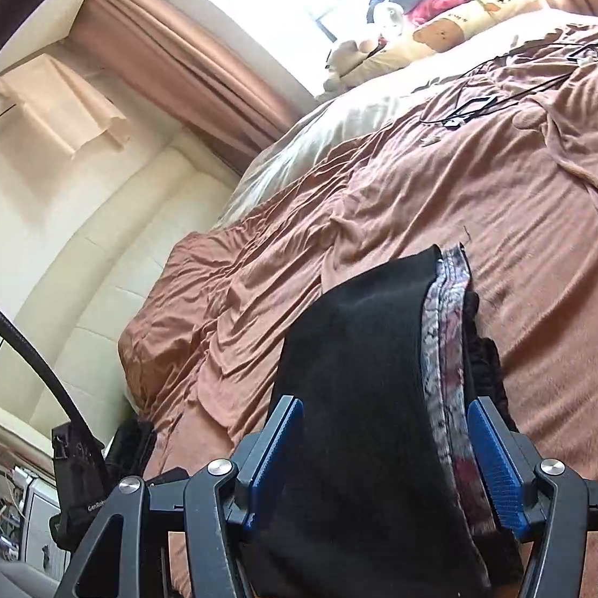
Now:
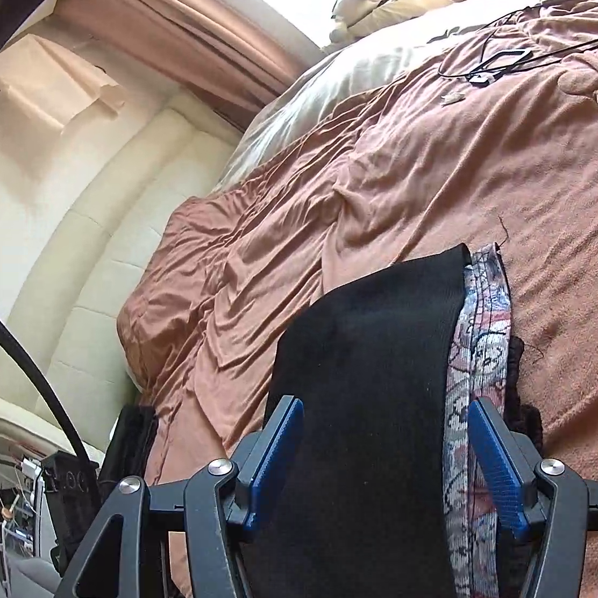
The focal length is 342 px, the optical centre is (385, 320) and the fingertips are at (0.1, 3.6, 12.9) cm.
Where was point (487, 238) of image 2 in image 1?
[454, 242]
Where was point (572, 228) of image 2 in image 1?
[518, 225]
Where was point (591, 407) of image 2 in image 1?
[533, 334]
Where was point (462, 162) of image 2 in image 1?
[437, 188]
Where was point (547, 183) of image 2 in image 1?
[501, 198]
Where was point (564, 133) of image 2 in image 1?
[516, 159]
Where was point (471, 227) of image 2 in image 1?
[443, 236]
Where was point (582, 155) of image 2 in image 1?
[528, 174]
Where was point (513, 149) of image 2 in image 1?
[475, 176]
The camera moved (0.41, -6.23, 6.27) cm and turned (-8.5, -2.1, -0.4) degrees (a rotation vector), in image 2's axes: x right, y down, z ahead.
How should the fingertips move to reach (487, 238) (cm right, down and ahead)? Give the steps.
Same point in image 1: (454, 242)
Lens distortion: small
With the camera's turn undone = (454, 242) rotated by (8.5, 2.1, 0.4) degrees = (471, 186)
Disparity in y = 186 - 238 = -52 px
Pixels from centre = 186 - 320 = -134 px
Depth = (focal length * move down - pixels from centre * move ahead) / disparity = (342 * (-6.23) - (-134) * 6.27) / (-52) = (-2130.66 - (-840.18)) / (-52) = -1290.48 / (-52) = 24.8 cm
Right of the camera ≈ 7.8 cm
Down from the camera ≈ -6.3 cm
From the fingertips = (right, down, depth) - fingertips = (7.8, -6.3, 24.8) - (0.1, 3.6, 12.9) = (7.7, -9.9, 11.9) cm
Between the fingers? no
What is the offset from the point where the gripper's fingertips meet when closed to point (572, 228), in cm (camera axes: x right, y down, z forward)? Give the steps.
Same point in image 1: (518, 225)
Lens distortion: noticeable, but triangulation still works here
With the camera's turn undone = (518, 225) rotated by (8.5, 2.1, 0.4) degrees = (541, 167)
Disparity in y = 167 - 228 = -61 px
Pixels from centre = 167 - 320 = -153 px
Depth = (focal length * move down - pixels from centre * move ahead) / disparity = (342 * (-6.23) - (-153) * 6.27) / (-61) = (-2130.66 - (-959.31)) / (-61) = -1171.35 / (-61) = 19.2 cm
Right of the camera ≈ 12.2 cm
Down from the camera ≈ -6.0 cm
From the fingertips = (right, down, depth) - fingertips = (12.2, -6.0, 19.2) - (0.1, 3.6, 12.9) = (12.1, -9.6, 6.3) cm
Between the fingers? no
